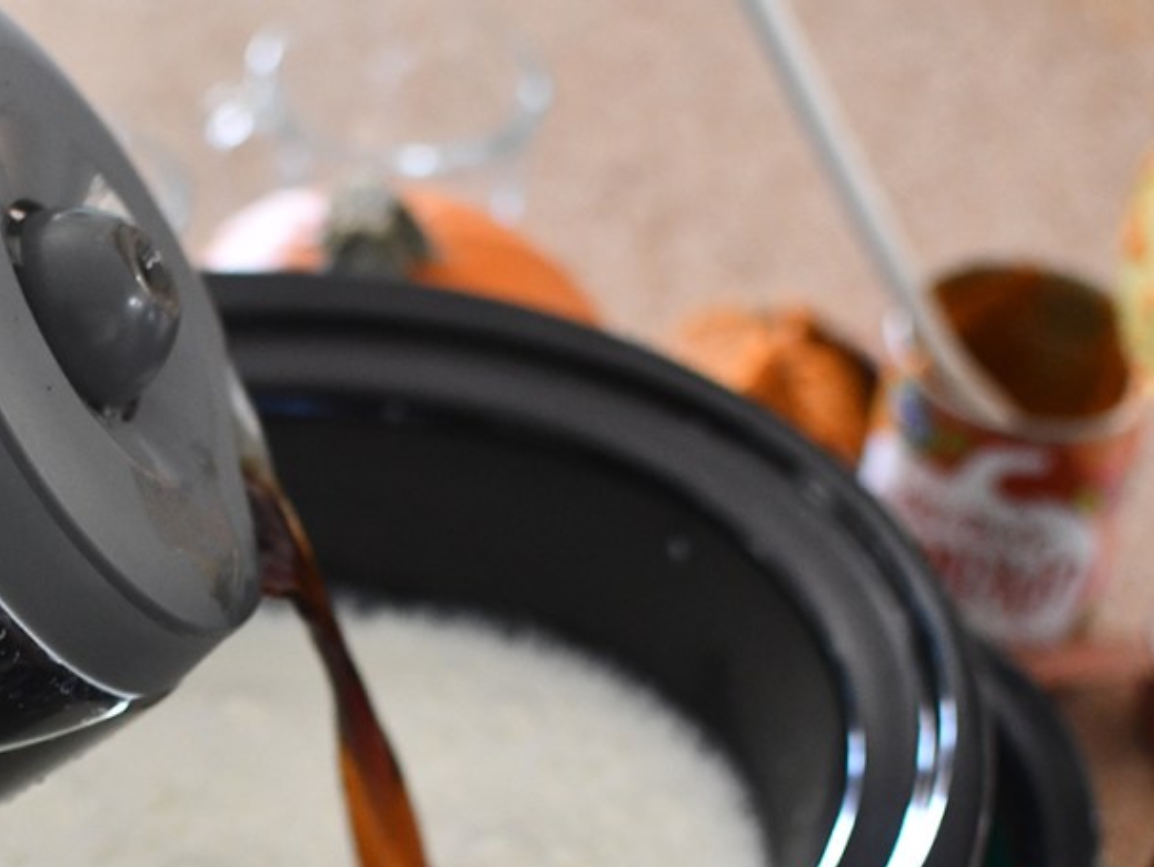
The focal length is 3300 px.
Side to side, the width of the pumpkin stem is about 0.028 m.
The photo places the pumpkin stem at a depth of 0.970 m.
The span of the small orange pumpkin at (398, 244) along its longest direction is 0.114 m.
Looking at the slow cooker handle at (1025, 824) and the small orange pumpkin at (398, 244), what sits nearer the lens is the slow cooker handle.
